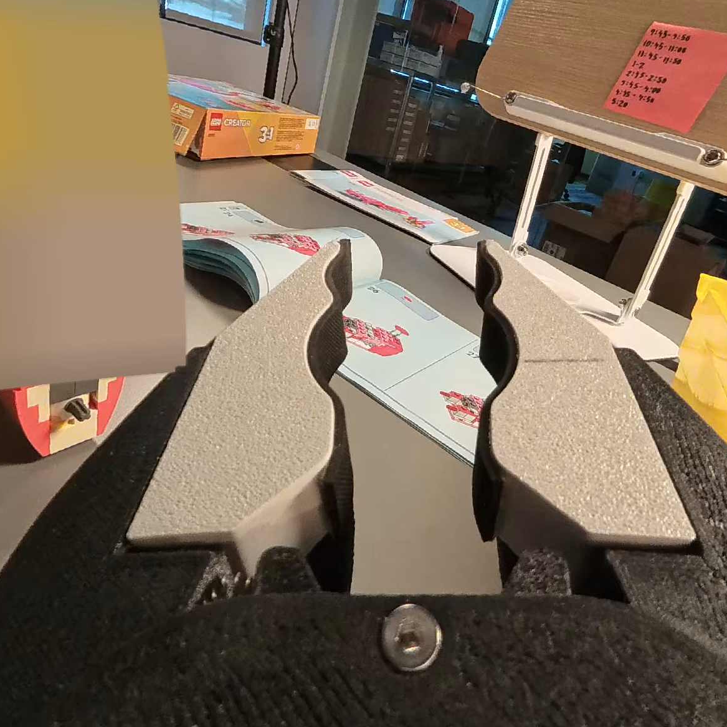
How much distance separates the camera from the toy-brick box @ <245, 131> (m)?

0.623 m

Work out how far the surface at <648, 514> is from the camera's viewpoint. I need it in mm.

65 mm

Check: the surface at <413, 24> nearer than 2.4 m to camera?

No

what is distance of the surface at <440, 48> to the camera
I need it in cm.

373.5 cm

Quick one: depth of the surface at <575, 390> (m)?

0.082 m

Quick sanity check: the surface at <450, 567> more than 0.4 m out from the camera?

No

